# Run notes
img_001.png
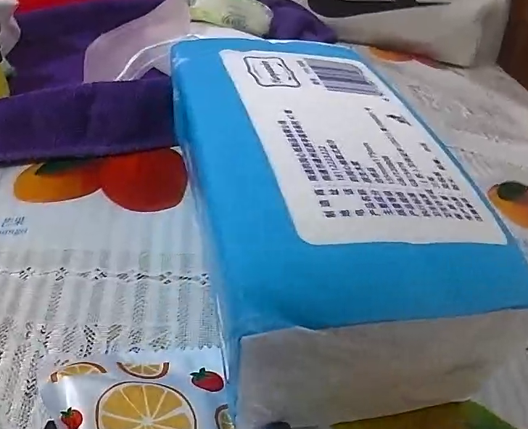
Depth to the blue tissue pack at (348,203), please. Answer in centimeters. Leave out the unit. 10.8
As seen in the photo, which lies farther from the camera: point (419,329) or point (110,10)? point (110,10)
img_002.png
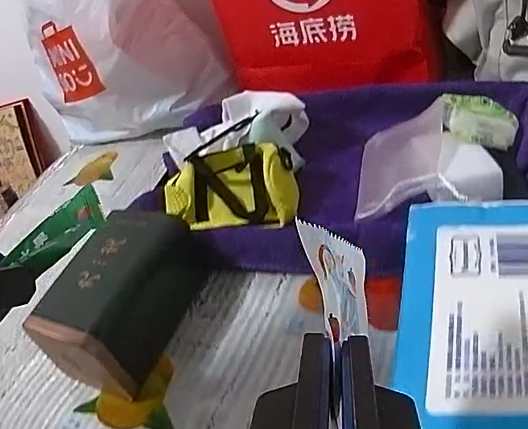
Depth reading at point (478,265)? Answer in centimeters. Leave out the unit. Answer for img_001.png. 10.2
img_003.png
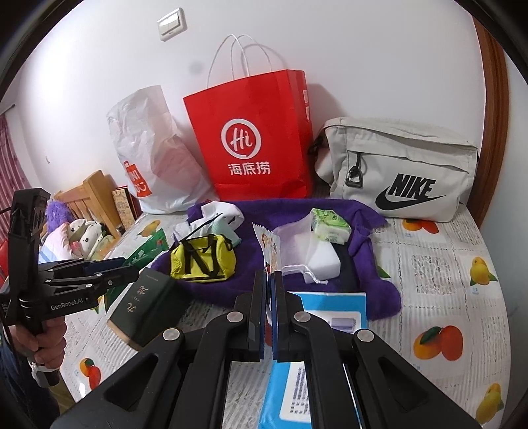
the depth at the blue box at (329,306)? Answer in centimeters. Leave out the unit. 18.8
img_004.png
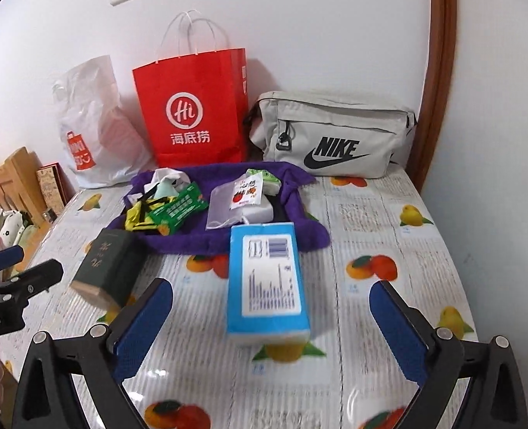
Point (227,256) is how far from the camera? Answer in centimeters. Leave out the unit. 37.4
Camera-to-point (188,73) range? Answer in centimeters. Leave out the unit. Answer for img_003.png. 39.7
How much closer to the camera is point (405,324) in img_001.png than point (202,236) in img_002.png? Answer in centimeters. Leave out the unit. 27.7
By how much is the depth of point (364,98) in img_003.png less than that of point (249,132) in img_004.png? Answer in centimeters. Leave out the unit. 20.7
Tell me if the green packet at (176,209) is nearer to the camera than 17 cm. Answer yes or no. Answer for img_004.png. no
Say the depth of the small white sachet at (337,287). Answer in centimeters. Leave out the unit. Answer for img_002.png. 14.0
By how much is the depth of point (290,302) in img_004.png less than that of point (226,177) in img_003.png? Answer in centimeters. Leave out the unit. 19.1
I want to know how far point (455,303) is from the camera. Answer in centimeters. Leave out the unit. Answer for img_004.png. 27.0
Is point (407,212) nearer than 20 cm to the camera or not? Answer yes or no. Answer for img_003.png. no
